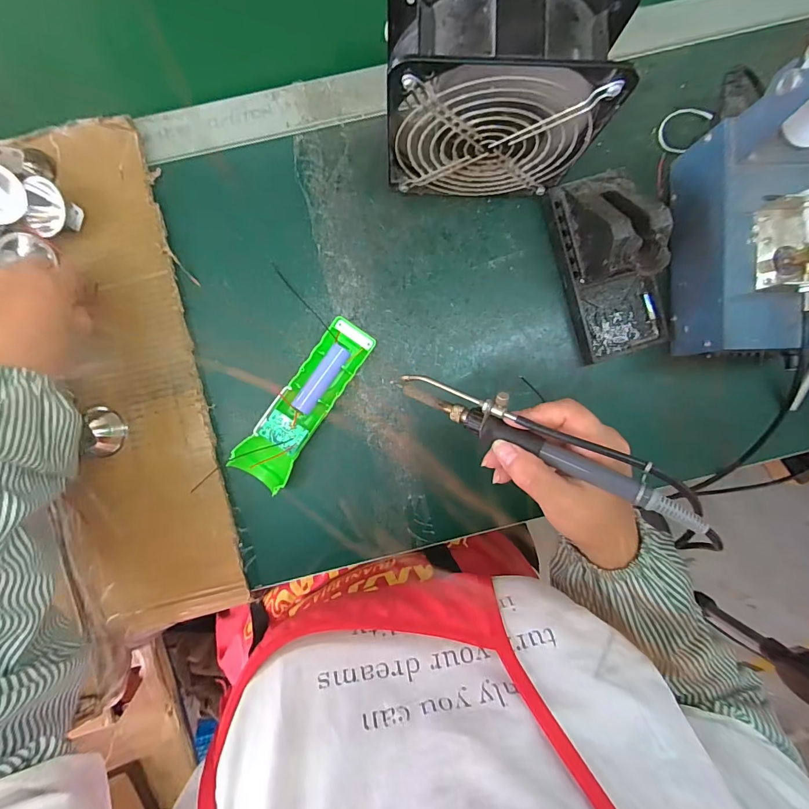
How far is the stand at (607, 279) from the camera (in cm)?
34.6
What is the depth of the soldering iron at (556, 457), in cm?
25.5
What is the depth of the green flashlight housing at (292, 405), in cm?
36.3
